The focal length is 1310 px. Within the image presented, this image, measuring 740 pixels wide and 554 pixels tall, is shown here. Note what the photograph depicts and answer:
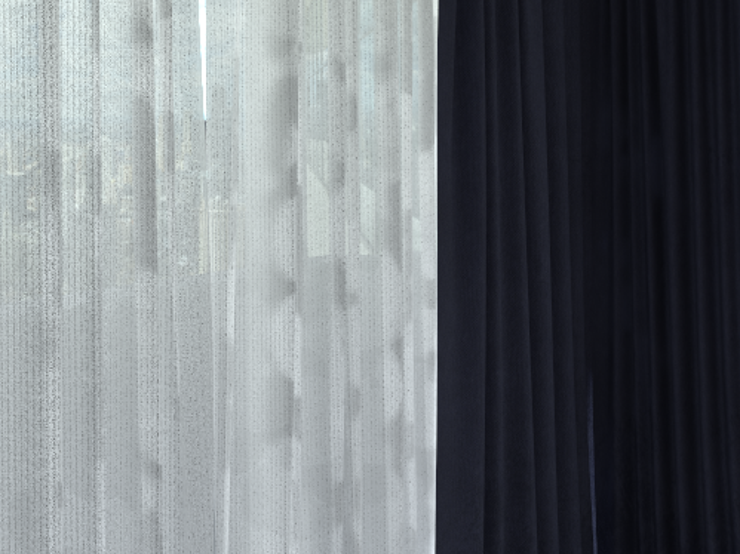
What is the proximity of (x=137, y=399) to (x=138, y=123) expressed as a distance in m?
0.46

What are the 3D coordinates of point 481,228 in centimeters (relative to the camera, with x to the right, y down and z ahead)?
(29, -12, 341)

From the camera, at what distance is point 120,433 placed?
228 centimetres

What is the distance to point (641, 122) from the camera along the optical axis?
4157mm

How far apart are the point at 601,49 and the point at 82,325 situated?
248cm

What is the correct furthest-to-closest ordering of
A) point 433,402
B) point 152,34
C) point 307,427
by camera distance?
point 433,402
point 307,427
point 152,34

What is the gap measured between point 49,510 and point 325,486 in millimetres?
851

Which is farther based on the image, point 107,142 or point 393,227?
point 393,227

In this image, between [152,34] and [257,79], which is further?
[257,79]

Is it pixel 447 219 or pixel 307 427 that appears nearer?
pixel 307 427

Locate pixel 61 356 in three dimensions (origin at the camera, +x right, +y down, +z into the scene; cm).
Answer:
(-46, 12, 208)

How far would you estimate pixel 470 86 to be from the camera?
3.38 m

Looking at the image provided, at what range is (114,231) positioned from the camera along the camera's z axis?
2.24 meters

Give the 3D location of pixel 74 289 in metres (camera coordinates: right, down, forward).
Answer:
(-0.47, 0.02, 2.17)

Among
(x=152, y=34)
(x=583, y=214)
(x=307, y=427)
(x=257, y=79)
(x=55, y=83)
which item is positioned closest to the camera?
(x=55, y=83)

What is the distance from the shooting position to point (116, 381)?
227 centimetres

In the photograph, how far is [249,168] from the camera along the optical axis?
2598mm

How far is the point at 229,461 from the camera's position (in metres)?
2.53

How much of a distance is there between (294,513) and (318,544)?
136mm

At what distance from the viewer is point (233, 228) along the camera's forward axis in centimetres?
251

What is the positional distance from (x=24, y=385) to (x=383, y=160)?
1164 mm

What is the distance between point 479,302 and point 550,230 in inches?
24.8

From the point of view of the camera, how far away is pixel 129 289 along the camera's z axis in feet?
7.39
